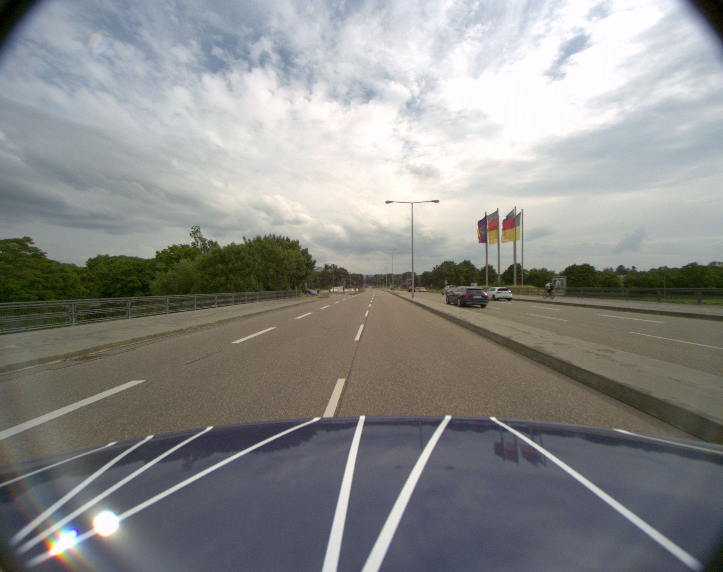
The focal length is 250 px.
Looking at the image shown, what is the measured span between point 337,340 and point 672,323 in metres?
15.1

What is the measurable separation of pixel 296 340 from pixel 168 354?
348cm

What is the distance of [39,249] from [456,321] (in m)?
60.9

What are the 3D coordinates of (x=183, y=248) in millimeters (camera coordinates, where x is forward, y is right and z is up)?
(64741, -45768, 10184)

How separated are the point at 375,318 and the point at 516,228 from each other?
63.0 m

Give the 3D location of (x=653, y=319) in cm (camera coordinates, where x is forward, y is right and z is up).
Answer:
(1260, 1442, -152)

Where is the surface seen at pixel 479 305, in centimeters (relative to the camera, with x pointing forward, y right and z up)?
(1513, 693, -98)

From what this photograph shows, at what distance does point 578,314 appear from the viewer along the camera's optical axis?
14896 millimetres

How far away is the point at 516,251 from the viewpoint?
59211 mm

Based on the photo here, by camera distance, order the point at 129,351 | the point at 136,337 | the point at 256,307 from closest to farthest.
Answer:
the point at 129,351, the point at 136,337, the point at 256,307

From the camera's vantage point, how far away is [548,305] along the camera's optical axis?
21018mm

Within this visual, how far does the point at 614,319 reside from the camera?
496 inches

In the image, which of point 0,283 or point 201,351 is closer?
point 201,351

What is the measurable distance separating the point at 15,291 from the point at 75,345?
52485 mm

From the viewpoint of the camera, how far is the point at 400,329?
9637mm

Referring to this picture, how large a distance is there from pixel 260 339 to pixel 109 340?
4.77m

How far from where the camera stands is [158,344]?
27.5 feet

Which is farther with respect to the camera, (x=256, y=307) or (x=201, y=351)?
(x=256, y=307)

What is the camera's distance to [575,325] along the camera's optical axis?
34.1 feet

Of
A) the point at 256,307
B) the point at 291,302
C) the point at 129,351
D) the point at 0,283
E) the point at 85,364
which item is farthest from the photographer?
the point at 0,283

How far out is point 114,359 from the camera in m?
6.74

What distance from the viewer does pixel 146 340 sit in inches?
328

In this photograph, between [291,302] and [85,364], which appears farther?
[291,302]
